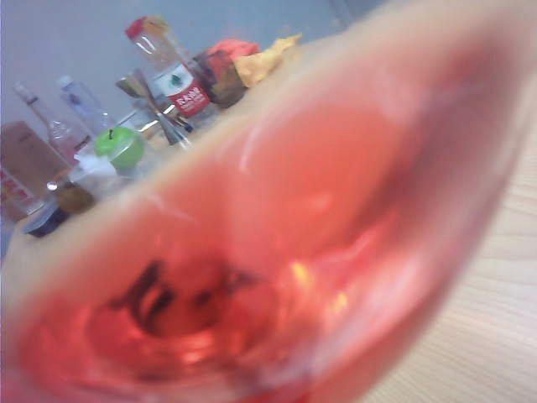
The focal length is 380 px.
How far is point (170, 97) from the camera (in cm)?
74.0
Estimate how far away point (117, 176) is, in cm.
65.6
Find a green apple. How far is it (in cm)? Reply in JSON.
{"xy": [122, 145], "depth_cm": 64.4}
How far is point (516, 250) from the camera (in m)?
0.21
